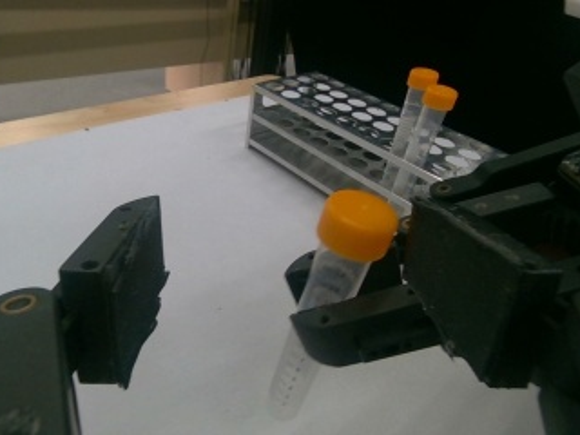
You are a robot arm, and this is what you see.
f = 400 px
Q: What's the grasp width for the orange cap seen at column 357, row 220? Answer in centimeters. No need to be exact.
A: 2 centimeters
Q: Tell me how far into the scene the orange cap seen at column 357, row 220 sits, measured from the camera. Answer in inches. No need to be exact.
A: 4 inches
